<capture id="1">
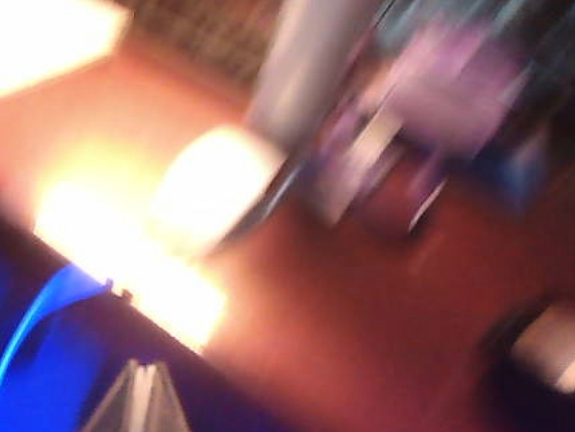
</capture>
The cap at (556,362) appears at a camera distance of 327 millimeters.
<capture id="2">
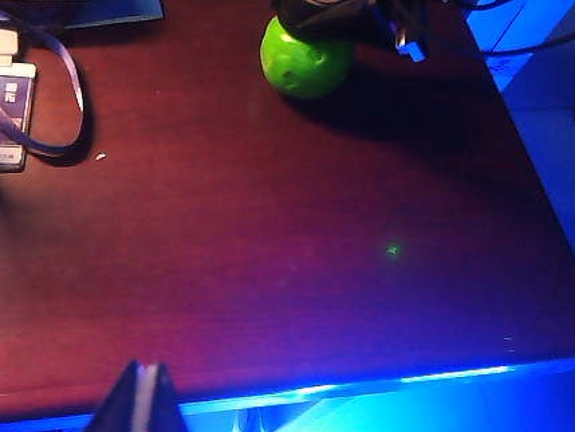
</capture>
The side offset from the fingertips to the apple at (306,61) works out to 90 millimeters right.
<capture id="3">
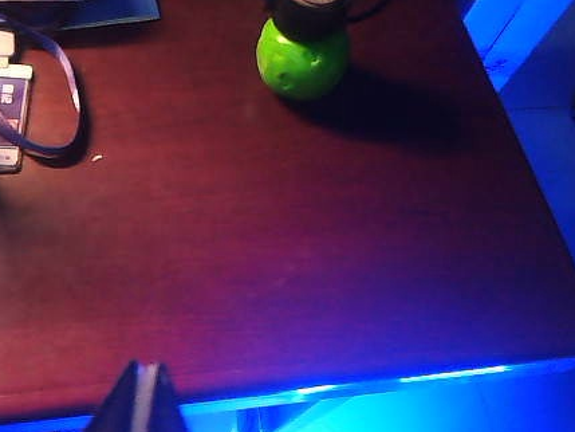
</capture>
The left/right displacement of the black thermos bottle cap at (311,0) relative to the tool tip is 89 millimeters right.
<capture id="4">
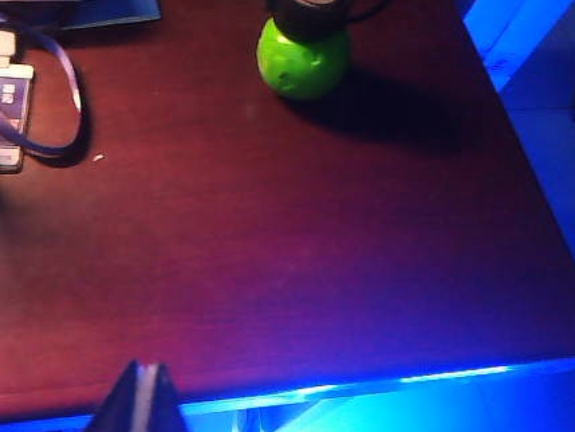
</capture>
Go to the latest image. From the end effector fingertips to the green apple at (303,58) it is 428 millimeters.
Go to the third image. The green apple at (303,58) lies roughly 428 millimeters from the fingertips.
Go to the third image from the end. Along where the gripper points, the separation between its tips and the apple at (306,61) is 403 millimeters.
